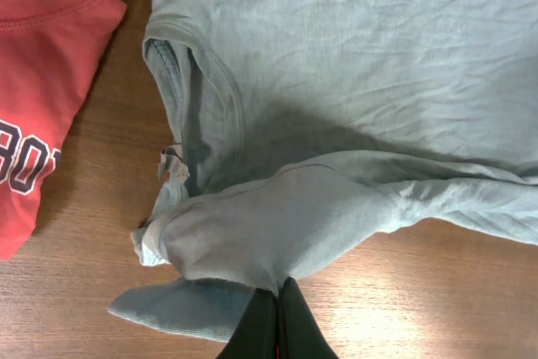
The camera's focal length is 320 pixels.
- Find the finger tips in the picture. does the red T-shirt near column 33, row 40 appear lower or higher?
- higher
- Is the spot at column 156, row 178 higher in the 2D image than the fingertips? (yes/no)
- yes
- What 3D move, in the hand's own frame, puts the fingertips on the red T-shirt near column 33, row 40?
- left by 16.8 centimeters, up by 6.2 centimeters, forward by 16.6 centimeters
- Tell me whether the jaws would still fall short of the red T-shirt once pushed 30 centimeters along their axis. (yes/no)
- no
